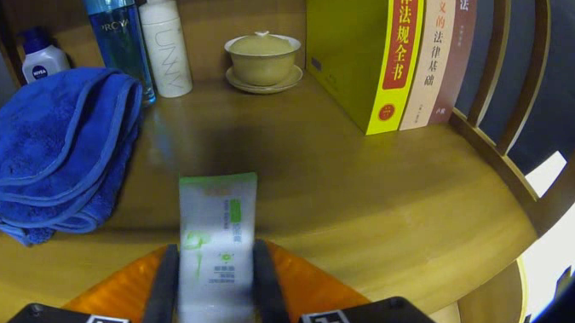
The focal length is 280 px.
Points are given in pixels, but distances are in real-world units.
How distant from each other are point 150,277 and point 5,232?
166 mm

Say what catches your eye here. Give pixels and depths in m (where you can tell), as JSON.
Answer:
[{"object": "smooth yellow wooden countertop", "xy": [386, 196], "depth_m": 0.200}, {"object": "flat white-and-green plastic tube", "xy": [216, 247]}]

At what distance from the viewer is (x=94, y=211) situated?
145mm

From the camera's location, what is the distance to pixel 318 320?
72mm

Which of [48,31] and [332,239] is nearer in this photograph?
[332,239]

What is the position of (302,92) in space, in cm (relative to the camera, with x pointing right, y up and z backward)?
(2.0, 8.9, -31.2)

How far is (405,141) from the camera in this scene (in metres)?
0.250

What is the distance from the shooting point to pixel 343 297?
92 millimetres

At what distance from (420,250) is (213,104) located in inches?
9.90

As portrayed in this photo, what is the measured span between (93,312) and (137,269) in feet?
0.133

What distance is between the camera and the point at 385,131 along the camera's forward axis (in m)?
0.259

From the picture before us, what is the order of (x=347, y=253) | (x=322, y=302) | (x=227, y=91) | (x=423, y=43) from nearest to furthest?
(x=322, y=302), (x=347, y=253), (x=423, y=43), (x=227, y=91)

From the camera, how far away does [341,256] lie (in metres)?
0.163

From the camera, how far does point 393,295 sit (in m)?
0.142

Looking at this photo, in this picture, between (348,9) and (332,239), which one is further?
(348,9)

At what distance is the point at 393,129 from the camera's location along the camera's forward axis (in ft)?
0.856

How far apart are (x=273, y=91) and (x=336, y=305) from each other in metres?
0.252

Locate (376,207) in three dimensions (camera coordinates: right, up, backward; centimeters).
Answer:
(6.5, -3.8, -19.2)
